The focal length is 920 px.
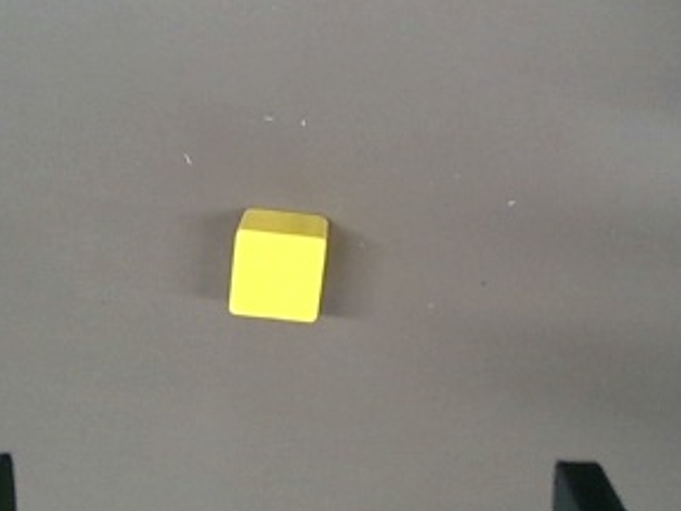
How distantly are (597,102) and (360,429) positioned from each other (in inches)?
9.74

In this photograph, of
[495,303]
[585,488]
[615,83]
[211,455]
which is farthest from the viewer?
[211,455]

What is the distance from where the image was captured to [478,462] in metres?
0.59

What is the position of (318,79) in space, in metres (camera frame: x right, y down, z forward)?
(-0.013, -0.103, 0.524)

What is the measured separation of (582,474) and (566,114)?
40.9 cm

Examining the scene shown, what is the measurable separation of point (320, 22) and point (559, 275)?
207 millimetres

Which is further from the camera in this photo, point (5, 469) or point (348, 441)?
point (348, 441)

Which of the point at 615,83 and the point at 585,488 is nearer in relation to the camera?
the point at 585,488

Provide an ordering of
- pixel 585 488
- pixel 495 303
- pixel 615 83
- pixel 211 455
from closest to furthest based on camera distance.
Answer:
pixel 585 488
pixel 615 83
pixel 495 303
pixel 211 455

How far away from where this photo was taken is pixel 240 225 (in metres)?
0.55

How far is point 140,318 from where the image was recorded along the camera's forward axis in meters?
0.57

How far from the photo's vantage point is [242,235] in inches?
19.69

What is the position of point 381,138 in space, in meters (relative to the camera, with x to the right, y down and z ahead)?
(0.024, -0.069, 0.533)

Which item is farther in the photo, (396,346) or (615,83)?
(396,346)

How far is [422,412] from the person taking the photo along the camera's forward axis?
22.96 inches

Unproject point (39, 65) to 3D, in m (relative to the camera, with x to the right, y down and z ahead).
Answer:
(-0.177, -0.112, 0.529)

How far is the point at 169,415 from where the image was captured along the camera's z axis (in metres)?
0.59

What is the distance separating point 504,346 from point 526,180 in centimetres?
10.4

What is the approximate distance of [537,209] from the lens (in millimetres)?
541

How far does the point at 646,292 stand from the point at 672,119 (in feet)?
0.35

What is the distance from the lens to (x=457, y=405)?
0.58 m

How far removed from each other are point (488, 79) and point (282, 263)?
158mm

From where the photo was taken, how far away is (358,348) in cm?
57.3
